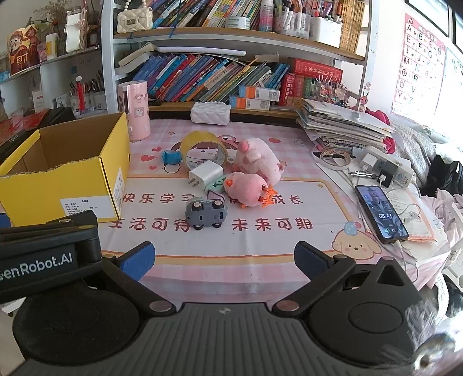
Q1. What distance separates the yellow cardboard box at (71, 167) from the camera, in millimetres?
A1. 242 mm

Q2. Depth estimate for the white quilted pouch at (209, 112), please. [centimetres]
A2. 64.4 cm

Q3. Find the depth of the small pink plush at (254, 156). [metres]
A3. 0.396 m

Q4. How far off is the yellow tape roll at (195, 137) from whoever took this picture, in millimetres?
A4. 400 mm

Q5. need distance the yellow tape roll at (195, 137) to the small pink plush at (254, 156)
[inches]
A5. 4.6 in

